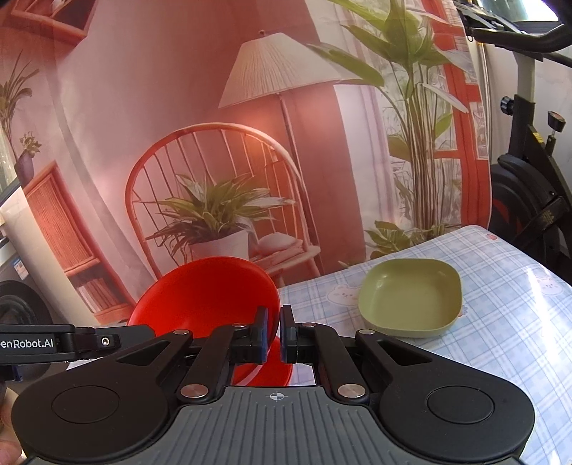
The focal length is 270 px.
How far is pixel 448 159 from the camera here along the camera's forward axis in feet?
1.682

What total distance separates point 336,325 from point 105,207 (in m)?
0.574

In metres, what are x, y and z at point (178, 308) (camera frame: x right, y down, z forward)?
(-0.074, 0.045, 0.195)

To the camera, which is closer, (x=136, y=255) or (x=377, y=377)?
(x=377, y=377)

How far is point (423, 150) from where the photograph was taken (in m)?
0.511

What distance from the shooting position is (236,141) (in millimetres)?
499

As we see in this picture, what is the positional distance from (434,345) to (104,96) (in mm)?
741

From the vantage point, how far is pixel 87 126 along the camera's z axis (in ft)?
1.473

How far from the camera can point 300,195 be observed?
568 millimetres

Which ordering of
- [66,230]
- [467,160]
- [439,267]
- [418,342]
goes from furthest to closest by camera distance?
1. [66,230]
2. [467,160]
3. [439,267]
4. [418,342]

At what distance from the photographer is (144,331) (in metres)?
0.150

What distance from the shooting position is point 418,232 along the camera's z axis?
621mm

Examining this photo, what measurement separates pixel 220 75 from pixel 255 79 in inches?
2.68

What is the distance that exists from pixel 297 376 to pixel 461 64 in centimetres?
72.9

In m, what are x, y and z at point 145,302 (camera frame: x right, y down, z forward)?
(-0.096, 0.039, 0.181)

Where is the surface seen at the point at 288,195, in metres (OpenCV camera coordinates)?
(0.030, -0.117, 0.565)

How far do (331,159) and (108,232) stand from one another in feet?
1.856

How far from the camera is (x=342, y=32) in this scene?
0.386 metres

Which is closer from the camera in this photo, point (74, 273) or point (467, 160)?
point (467, 160)

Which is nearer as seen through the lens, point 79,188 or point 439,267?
point 439,267

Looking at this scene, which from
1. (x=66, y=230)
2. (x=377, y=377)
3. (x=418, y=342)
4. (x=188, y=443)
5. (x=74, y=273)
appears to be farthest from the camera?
(x=74, y=273)

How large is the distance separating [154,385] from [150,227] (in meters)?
0.601

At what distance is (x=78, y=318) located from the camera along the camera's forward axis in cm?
117.4
